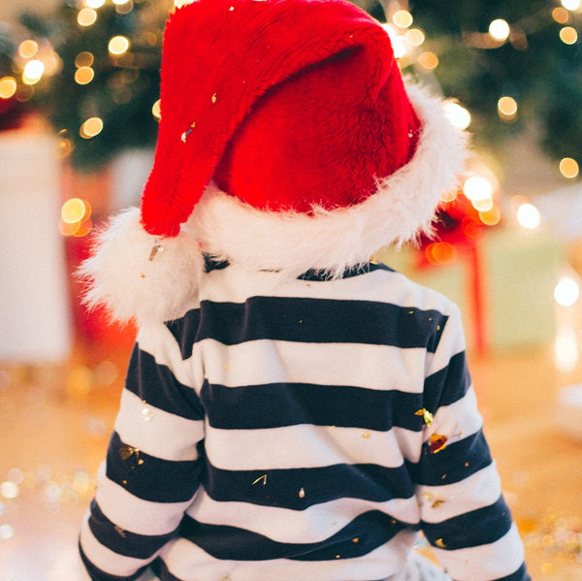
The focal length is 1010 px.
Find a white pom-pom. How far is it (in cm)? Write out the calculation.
Location: (142, 272)
Opposite edges: (84, 262), (199, 281)
Apparent size = sqrt((199 - 84)^2 + (281 - 262)^2) = 117 px
Real size ≈ 10.0 cm
Depth = focal length * real size / apparent size = 1010 * 10.0 / 117 = 86.3 cm
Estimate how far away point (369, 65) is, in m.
0.79
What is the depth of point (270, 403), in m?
0.83
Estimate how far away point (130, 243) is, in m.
0.88
